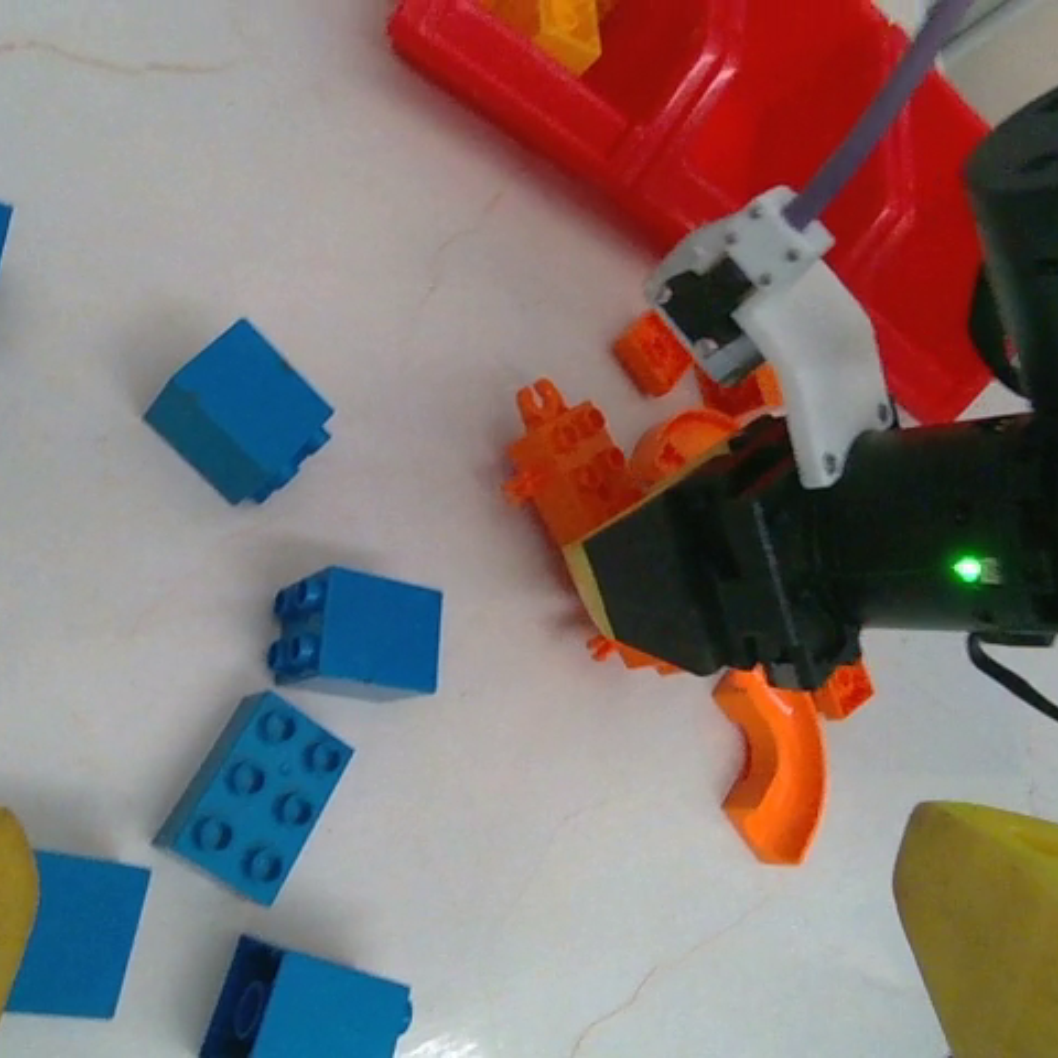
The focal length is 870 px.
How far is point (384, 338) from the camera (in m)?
0.315
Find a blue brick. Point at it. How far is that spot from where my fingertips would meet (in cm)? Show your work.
Where the fingertips would meet: at (463, 850), depth: about 9.4 cm
Blue brick: at (254, 803), depth: about 22.9 cm
Forward = object depth - fingertip depth = 22.9 - 9.4 = 13.5 cm
Right of the fingertips: about -5.3 cm
Down from the fingertips: about 3.8 cm
Total distance = sqrt(forward^2 + right^2 + down^2) = sqrt(13.5^2 + (-5.3)^2 + 3.8^2) = 15.0 cm
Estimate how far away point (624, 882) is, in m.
0.313
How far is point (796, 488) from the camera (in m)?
0.234
